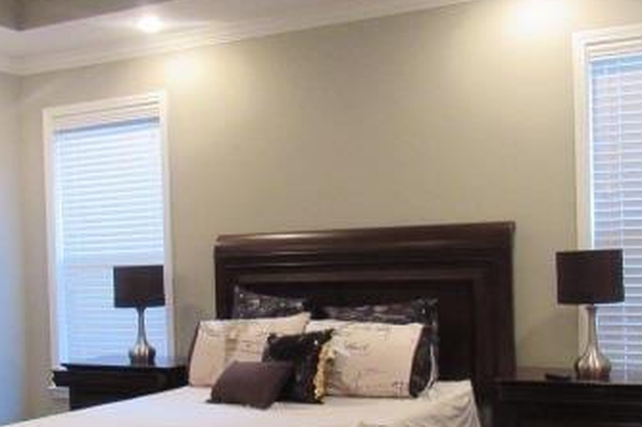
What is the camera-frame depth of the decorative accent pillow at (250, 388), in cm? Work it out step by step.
Edges: (217, 379), (284, 387)
Real size parallel to the image plane ≈ 31.5 cm
Size in the image = √((284 − 217)² + (387 − 379)²) = 67 px
Focal length ≈ 860 px
Distance = focal length × real size ÷ size in the image = 860 × 31.5 ÷ 67 = 404.3 cm
